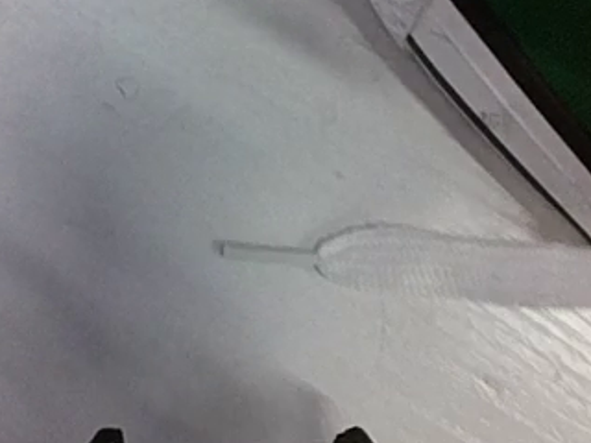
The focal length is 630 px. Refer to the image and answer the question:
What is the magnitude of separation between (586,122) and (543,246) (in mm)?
31

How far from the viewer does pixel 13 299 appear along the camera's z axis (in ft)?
0.403

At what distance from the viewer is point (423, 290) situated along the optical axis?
0.113m

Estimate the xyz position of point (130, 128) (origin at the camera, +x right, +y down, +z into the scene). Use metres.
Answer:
(-0.033, -0.018, 0.122)

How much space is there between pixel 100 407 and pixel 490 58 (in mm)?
97

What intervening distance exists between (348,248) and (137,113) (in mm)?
49

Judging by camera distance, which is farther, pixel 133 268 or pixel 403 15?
pixel 133 268

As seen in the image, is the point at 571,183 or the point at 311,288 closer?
the point at 571,183

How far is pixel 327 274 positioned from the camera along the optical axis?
0.115m

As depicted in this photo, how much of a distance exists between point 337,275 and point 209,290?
0.024 m

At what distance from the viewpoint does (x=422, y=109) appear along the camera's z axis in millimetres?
115

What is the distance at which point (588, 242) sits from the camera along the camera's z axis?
0.108m

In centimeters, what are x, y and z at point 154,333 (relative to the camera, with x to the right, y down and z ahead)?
(-2.7, 2.2, 11.9)

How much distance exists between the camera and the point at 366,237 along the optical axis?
0.377 feet

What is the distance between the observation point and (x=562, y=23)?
3.24 inches

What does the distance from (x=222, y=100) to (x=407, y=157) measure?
0.122 ft

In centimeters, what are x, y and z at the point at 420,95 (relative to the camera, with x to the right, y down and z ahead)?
(2.4, -2.3, 11.5)

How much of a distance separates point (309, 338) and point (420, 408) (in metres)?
0.024

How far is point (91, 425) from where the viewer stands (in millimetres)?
119

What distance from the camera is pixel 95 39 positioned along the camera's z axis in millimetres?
124
